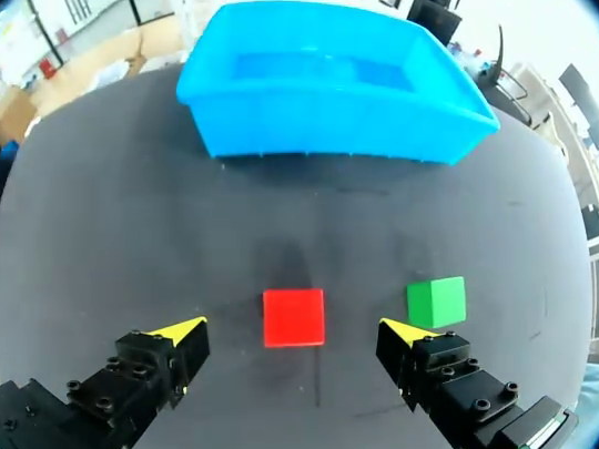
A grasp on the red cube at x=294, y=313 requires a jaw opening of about 0.030 m.
